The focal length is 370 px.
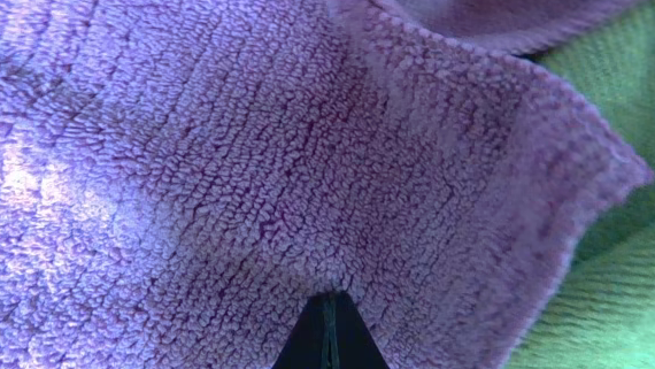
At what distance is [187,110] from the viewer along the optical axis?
0.087 metres

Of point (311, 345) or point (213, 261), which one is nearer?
point (311, 345)

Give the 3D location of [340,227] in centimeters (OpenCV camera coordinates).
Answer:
(0.3, 1.1, 9.5)

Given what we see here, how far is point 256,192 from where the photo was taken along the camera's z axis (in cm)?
9.0

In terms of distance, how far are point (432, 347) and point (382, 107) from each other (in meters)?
0.063

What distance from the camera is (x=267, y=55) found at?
0.296 feet

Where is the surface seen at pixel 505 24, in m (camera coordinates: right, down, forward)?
(0.044, -0.039, 0.092)

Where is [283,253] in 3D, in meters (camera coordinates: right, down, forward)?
(-0.011, 0.017, 0.091)

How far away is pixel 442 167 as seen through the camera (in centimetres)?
9.5

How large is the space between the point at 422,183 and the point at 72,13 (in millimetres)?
90

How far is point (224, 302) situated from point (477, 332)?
6.4 centimetres

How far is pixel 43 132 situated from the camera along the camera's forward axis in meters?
0.081

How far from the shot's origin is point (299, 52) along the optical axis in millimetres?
91

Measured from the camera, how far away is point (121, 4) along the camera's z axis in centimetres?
8.3

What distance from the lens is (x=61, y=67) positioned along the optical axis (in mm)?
82

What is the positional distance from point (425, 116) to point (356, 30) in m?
0.027

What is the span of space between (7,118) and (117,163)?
0.024m

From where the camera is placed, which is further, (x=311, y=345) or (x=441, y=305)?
(x=441, y=305)

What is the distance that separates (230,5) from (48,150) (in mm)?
52

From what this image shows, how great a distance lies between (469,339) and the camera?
9.5cm
